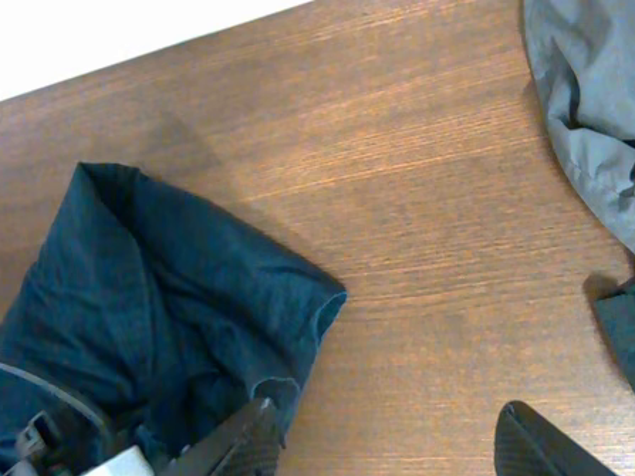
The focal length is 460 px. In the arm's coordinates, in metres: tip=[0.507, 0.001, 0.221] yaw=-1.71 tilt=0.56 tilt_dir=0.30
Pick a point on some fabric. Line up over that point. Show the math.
Fabric: pixel (172, 314)
Where the gripper would land: (473, 330)
Offset right in the picture ≈ -0.228 m
Offset up in the picture ≈ 0.006 m
Picture right, in the arm's axes = (cos(yaw), sin(yaw)) = (cos(-1.71), sin(-1.71)) = (-0.139, -0.990)
Picture up, in the arm's axes = (-sin(yaw), cos(yaw)) = (0.990, -0.139)
Move = offset right * picture right + offset up * picture up = -0.228 * (-0.139, -0.990) + 0.006 * (0.990, -0.139) = (0.038, 0.225) m
Goal = tip + move = (0.507, 0.001) + (0.038, 0.225) = (0.545, 0.226) m
Distance to move = sqrt(0.038^2 + 0.225^2) = 0.228 m
Already lined up (within 0.02 m)? 0.228 >= 0.02, so no
